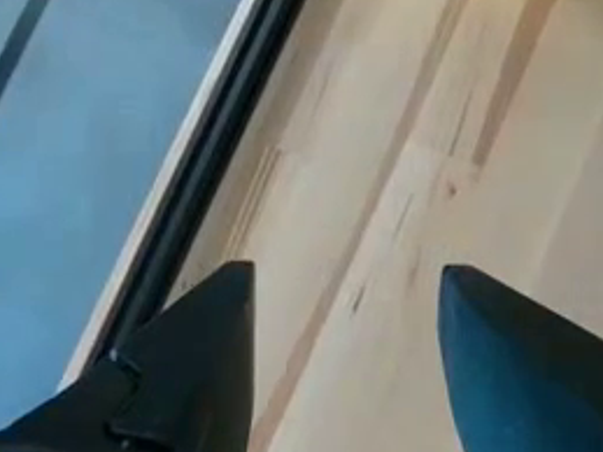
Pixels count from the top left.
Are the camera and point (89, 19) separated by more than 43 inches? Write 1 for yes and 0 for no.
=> 1
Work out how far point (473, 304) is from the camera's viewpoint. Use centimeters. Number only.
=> 9.2
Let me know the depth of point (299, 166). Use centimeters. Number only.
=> 42.5
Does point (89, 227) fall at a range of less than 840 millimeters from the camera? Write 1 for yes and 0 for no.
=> 0
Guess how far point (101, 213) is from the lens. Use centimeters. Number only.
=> 159.2
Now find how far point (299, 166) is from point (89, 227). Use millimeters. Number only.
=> 1254
